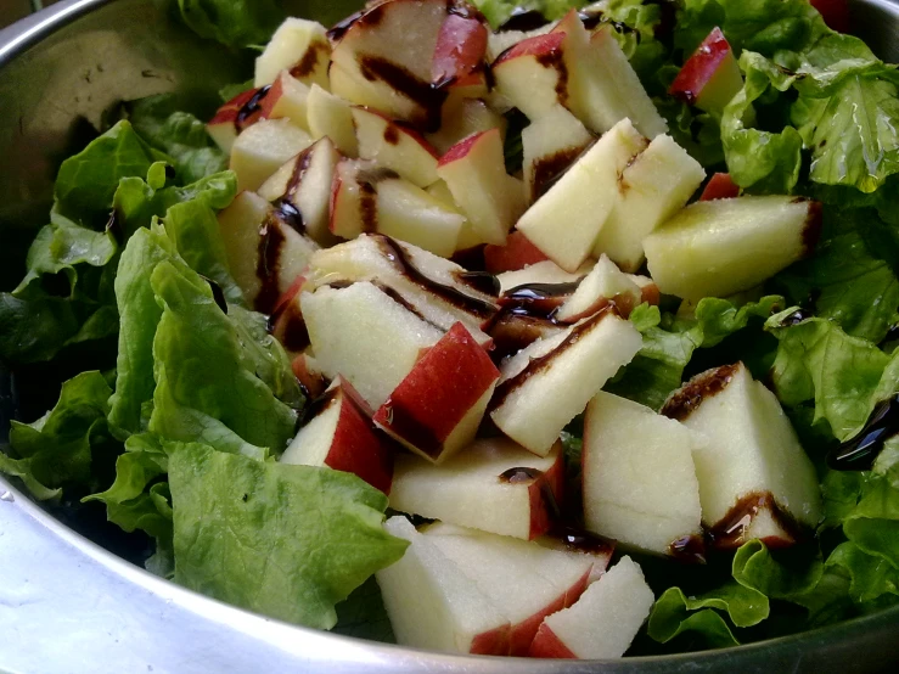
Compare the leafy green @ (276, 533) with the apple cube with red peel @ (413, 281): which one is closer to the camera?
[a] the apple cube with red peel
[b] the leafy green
b
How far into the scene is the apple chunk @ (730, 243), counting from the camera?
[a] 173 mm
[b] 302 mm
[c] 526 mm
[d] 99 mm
b
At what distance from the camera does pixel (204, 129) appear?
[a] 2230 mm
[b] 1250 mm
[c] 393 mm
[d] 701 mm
c
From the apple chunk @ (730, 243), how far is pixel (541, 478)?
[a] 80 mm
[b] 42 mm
a
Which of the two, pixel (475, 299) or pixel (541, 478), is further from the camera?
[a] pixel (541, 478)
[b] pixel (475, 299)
b
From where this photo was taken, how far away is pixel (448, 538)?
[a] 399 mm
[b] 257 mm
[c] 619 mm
b
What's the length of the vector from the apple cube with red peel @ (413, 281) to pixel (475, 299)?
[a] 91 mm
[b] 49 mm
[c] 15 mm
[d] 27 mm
c
